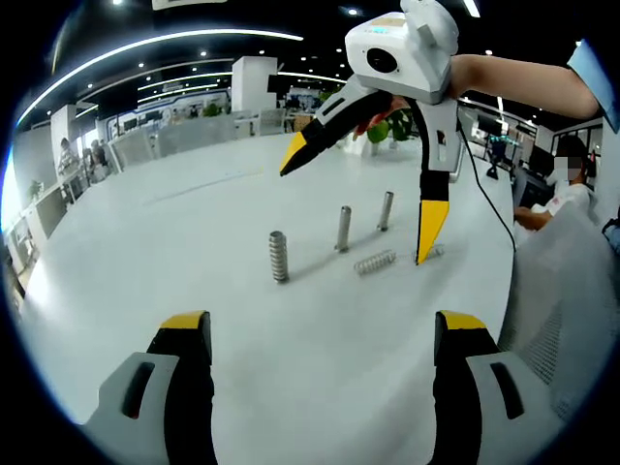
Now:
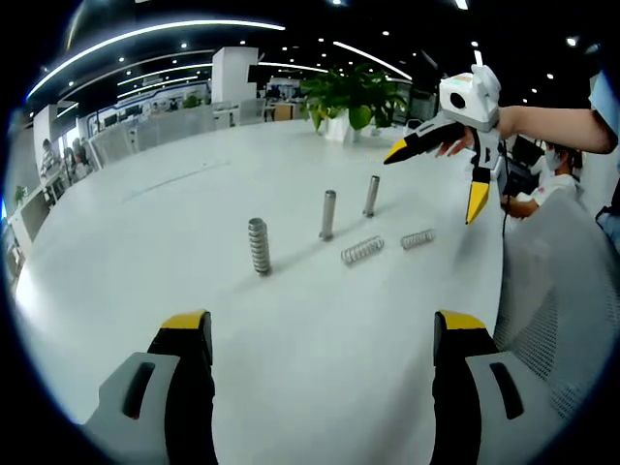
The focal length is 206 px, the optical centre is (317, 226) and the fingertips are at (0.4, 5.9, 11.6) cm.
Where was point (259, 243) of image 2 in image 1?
[278, 254]
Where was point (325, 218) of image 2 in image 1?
[341, 231]
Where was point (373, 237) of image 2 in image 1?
[385, 251]
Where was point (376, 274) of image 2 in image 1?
[387, 286]
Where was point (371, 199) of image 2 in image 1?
[385, 214]
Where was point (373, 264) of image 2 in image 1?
[384, 276]
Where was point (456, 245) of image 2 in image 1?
[466, 259]
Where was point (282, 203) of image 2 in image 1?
[300, 216]
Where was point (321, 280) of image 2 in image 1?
[334, 289]
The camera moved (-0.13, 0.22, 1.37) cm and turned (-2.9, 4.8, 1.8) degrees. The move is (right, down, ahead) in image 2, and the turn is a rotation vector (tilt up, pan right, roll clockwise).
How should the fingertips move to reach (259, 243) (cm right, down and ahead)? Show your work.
Match in image 1: (278, 254)
Lens distortion: small
With the camera's turn undone = (278, 254) rotated by (2.9, -4.8, -1.8) degrees = (261, 245)
Parallax in x = 261 − 259 = 2 px, too small to triangulate
Depth ≈ 16.4 cm
Right of the camera ≈ -4.8 cm
Down from the camera ≈ 1.4 cm
From the fingertips = (right, down, depth) − fingertips = (-4.8, 1.4, 16.4) − (0.4, 5.9, 11.6) = (-5.2, -4.5, 4.8) cm
Between the fingers? no
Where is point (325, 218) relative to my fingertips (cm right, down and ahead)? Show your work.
Match in image 1: (341, 231)
Lens distortion: small
With the camera's turn undone = (341, 231) rotated by (2.9, -4.8, -1.8) degrees = (324, 220)
Parallax in y = 220 − 218 = 2 px, too small to triangulate
Depth ≈ 22.1 cm
Right of the camera = (x − centre x) × depth ÷ focal length = (325 − 317) × 22.1 ÷ 206 = 0.9 cm
Down from the camera = (y − centre y) × depth ÷ focal length = (218 − 226) × 22.1 ÷ 206 = -0.9 cm
From the fingertips = (right, down, depth) − fingertips = (0.9, -0.9, 22.1) − (0.4, 5.9, 11.6) = (0.5, -6.8, 10.5) cm
Between the fingers? no
